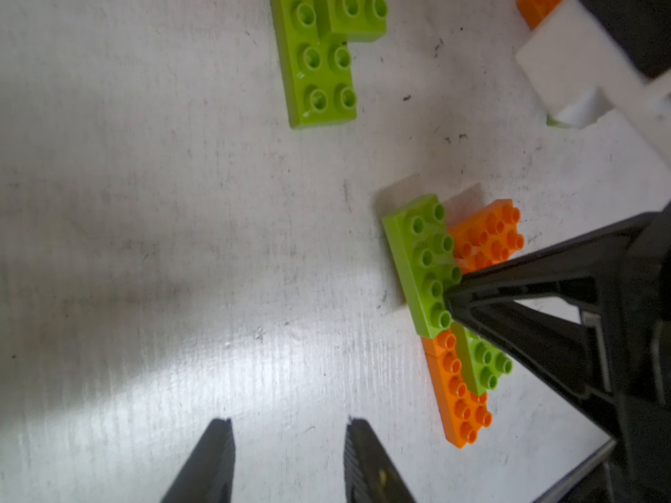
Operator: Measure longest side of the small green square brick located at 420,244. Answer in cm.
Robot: 6.5 centimetres
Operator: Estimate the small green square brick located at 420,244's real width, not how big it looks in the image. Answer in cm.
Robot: 3.2 centimetres
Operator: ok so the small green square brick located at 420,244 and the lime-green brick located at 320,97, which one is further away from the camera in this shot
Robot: The small green square brick
